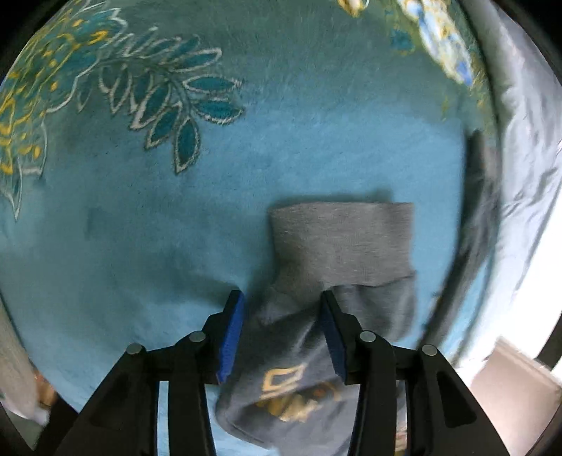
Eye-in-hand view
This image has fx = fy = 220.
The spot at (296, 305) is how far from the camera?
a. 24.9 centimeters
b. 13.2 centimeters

b. 13.2 centimeters

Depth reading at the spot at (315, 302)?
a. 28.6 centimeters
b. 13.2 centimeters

b. 13.2 centimeters

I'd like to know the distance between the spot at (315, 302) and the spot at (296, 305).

1.3 centimeters

